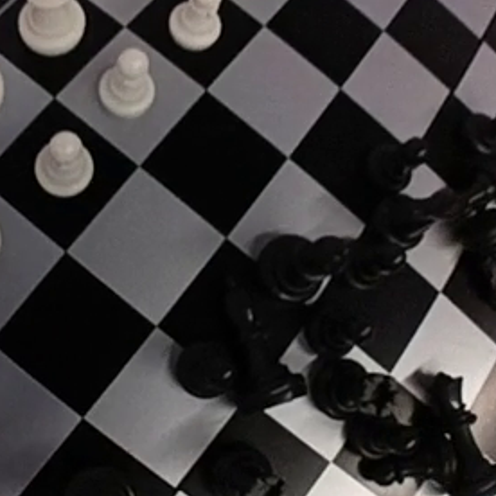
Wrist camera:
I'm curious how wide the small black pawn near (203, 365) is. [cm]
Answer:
The small black pawn near (203, 365): about 1.6 cm.
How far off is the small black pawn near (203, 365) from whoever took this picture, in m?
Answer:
0.155 m.
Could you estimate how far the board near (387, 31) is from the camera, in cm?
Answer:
Depth: 19.6 cm.
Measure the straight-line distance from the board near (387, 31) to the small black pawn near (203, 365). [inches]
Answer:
5.1 in
